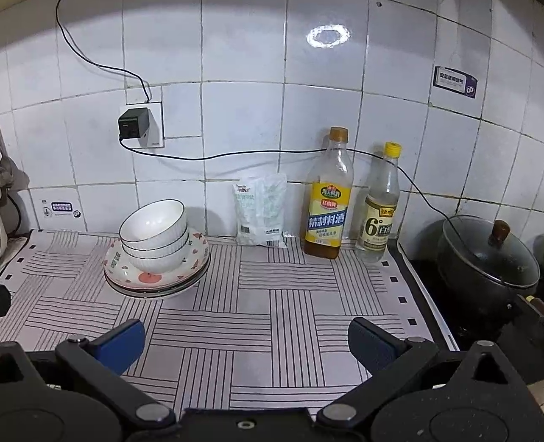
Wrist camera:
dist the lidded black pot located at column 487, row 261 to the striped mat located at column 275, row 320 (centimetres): 43.0
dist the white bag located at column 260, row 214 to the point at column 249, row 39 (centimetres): 34.2
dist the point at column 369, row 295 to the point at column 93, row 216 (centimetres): 63.4
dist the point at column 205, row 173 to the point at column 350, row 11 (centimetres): 43.7
